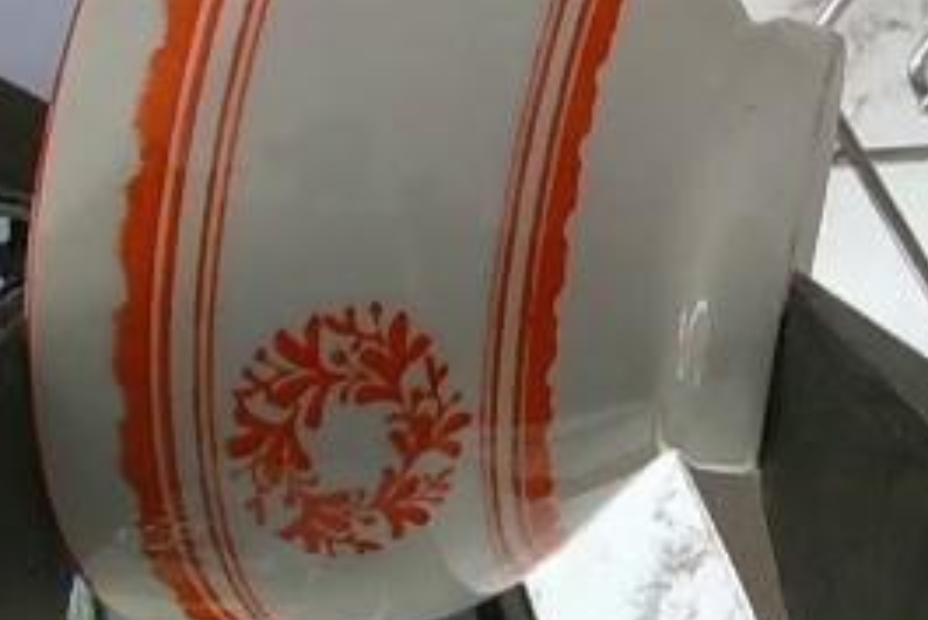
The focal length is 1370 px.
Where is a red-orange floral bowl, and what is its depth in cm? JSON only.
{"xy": [428, 183], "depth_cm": 11.4}
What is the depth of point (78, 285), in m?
0.11
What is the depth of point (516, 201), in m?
0.12
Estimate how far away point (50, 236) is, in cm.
11.3
